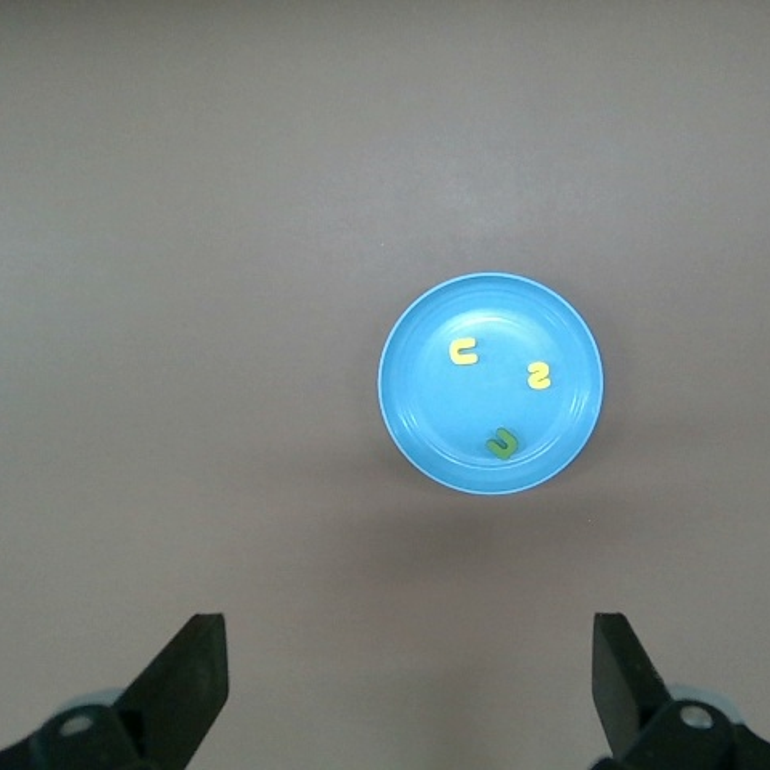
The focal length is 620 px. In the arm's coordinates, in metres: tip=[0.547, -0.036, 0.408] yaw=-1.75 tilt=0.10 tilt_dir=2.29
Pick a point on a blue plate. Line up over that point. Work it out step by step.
Blue plate: pixel (490, 369)
Going straight down, the gripper lands at: (468, 385)
Gap right in the image: about 0.021 m
Gap up in the image: about 0.014 m
Image right, in the arm's axes = (cos(yaw), sin(yaw)) = (cos(-1.75), sin(-1.75)) = (-0.178, -0.984)
Image up, in the arm's axes = (-sin(yaw), cos(yaw)) = (0.984, -0.178)
Move = gap right * image right + gap up * image up = 0.021 * (-0.178, -0.984) + 0.014 * (0.984, -0.178) = (0.010, -0.023) m
Goal = tip + move = (0.547, -0.036) + (0.010, -0.023) = (0.557, -0.059) m
Length of the move = sqrt(0.010^2 + (-0.023)^2) = 0.025 m
Lined up to begin with (within 0.02 m)? 0.025 >= 0.02, so no
